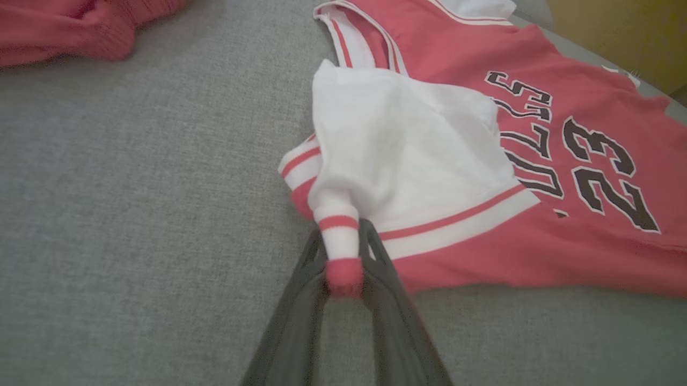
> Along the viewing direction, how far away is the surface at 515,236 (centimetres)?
The surface at 515,236 sits about 13.6 centimetres away.
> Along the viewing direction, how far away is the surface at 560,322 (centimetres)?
The surface at 560,322 sits about 14.8 centimetres away.
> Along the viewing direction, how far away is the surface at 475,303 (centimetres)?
The surface at 475,303 sits about 13.8 centimetres away.
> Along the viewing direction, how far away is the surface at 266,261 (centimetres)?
The surface at 266,261 sits about 11.8 centimetres away.
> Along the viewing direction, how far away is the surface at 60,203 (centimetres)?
The surface at 60,203 sits about 10.4 centimetres away.
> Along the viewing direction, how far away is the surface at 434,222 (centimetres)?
The surface at 434,222 sits about 12.8 centimetres away.
